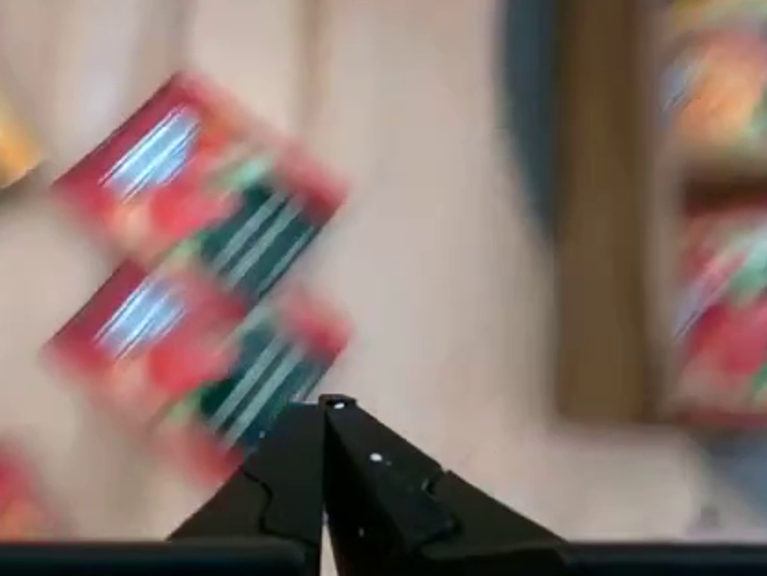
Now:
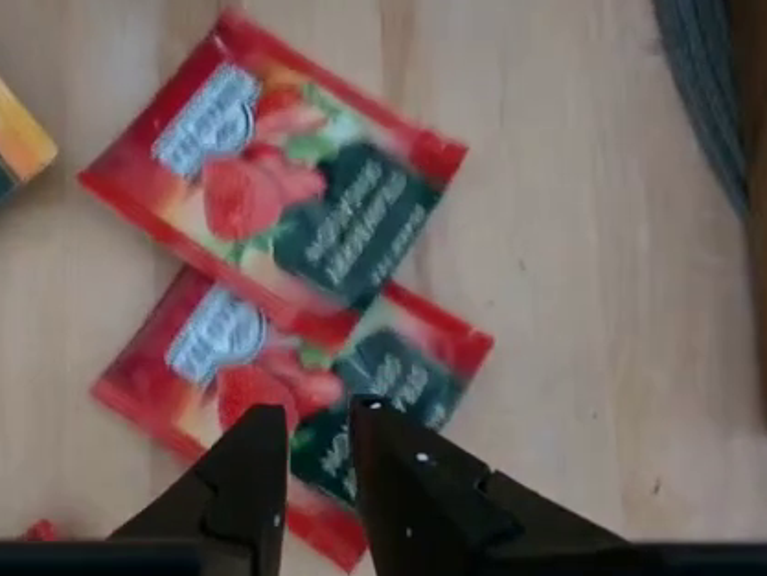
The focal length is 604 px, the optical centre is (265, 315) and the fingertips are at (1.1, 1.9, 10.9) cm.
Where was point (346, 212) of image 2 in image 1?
[250, 231]
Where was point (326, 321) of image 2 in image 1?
[227, 309]
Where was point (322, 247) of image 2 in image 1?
[229, 255]
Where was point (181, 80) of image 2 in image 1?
[135, 124]
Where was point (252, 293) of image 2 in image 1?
[174, 284]
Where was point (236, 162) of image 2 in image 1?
[170, 188]
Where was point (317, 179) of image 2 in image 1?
[231, 204]
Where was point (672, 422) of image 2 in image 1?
[486, 406]
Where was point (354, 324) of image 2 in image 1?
[247, 313]
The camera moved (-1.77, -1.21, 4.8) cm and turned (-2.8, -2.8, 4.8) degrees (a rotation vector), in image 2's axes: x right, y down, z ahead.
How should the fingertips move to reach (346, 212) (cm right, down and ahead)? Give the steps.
Match in image 1: (250, 231)
Lens distortion: small
With the camera's turn undone = (250, 231) rotated by (2.8, 2.8, -4.8) degrees = (271, 201)
Parallax in x = 271 - 346 = -75 px
Pixels from centre = 271 - 265 = 6 px
Depth = (focal length * move right - pixels from centre * move ahead) / parallax = (604 * (-1.77) - 6 * 4.8) / (-75) = (-1069.08 - 28.8) / (-75) = -1097.88 / (-75) = 14.6 cm
Right of the camera = (x - centre x) * depth / focal length = (346 - 265) * 14.6 / 604 = 2.0 cm
Down from the camera = (y - centre y) * depth / focal length = (212 - 315) * 14.6 / 604 = -2.5 cm
Offset = (right, down, depth) - fingertips = (2.0, -2.5, 14.6) - (1.1, 1.9, 10.9) = (0.9, -4.4, 3.7) cm
If I closed now, would that point be between the fingertips? no
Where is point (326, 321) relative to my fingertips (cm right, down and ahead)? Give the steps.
Match in image 1: (227, 309)
Lens distortion: small
With the camera's turn undone = (227, 309) rotated by (2.8, 2.8, -4.8) degrees = (255, 281)
Parallax in x = 255 - 326 = -71 px
Pixels from centre = 255 - 265 = -10 px
Depth = (focal length * move right - pixels from centre * move ahead) / parallax = (604 * (-1.77) - (-10) * 4.8) / (-71) = (-1069.08 - (-48)) / (-71) = -1021.08 / (-71) = 14.4 cm
Right of the camera = (x - centre x) * depth / focal length = (326 - 265) * 14.4 / 604 = 1.5 cm
Down from the camera = (y - centre y) * depth / focal length = (321 - 315) * 14.4 / 604 = 0.1 cm
Offset = (right, down, depth) - fingertips = (1.5, 0.1, 14.4) - (1.1, 1.9, 10.9) = (0.4, -1.8, 3.5) cm
If I closed now, would that point be between the fingertips? no
